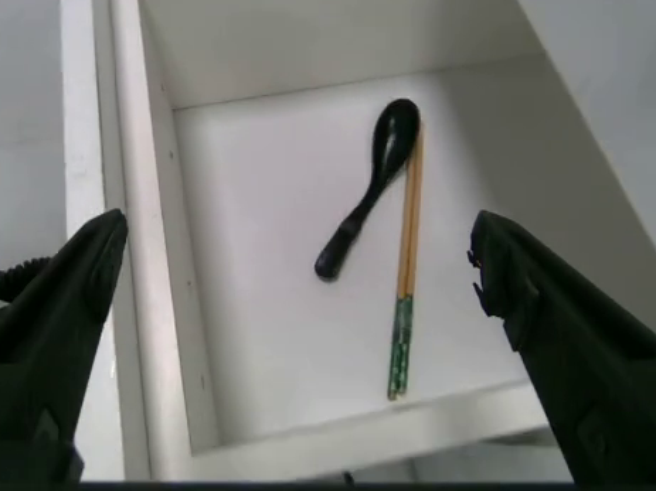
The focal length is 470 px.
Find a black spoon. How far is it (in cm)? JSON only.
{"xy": [397, 122], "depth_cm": 39.5}
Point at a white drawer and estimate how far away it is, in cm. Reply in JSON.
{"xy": [234, 78], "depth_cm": 40.6}
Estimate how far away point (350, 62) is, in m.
0.413
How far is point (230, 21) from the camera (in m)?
0.350
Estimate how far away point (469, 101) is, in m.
0.422
